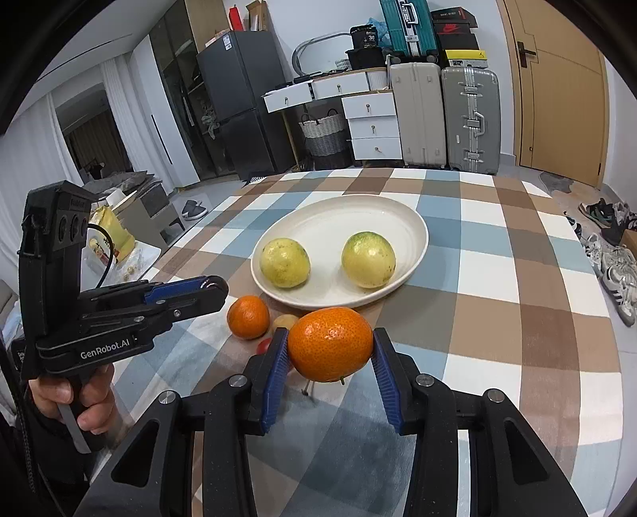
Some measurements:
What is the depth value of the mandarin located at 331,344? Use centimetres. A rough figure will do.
10
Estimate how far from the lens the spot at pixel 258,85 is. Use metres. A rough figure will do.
1.56
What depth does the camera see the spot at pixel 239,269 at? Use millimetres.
292
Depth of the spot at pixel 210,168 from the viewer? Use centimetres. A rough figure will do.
241
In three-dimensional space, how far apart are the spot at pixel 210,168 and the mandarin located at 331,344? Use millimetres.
2996
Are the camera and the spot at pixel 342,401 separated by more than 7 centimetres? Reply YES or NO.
YES.
